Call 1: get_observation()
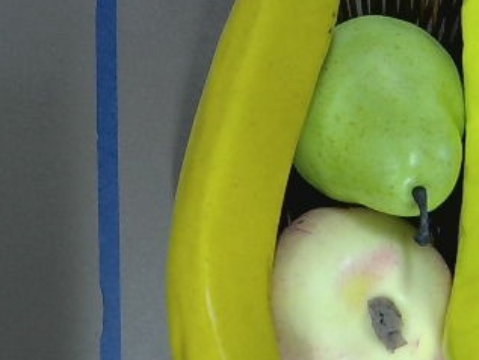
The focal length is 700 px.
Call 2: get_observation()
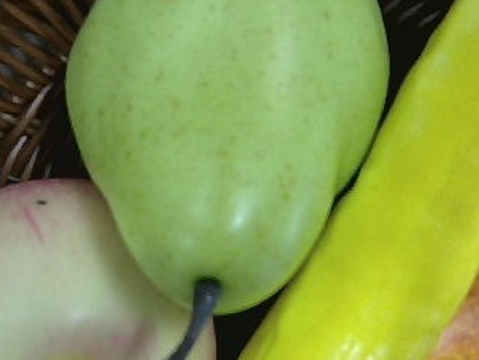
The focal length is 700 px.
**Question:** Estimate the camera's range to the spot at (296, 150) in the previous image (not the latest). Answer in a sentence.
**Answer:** It's roughly 0.288 m from the lens.

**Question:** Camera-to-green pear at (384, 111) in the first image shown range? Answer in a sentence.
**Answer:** The camera is 0.256 m from the green pear at (384, 111) in the first image shown.

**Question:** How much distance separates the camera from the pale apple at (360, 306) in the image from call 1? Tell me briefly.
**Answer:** Somewhere near 0.265 m.

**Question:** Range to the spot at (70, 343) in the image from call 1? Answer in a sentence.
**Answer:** That's 0.340 m.

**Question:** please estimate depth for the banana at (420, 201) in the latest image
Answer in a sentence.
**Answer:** That's 0.151 m.

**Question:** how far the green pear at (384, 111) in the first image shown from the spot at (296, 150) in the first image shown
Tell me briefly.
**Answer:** Around 0.044 m, point to point.

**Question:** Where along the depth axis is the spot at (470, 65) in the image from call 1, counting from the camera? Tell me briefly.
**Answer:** 0.271 m from the camera.

